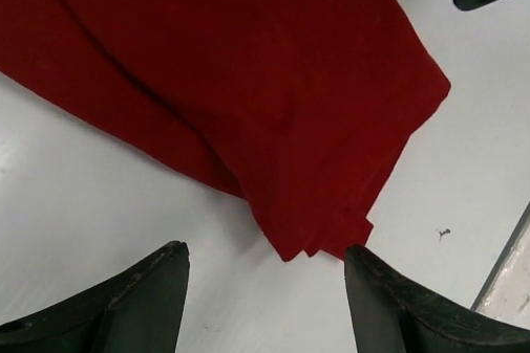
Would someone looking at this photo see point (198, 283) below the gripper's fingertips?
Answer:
Yes
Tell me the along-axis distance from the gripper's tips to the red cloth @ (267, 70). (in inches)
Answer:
3.7 inches
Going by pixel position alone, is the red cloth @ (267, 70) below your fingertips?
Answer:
No
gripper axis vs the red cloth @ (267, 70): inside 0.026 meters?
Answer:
Yes
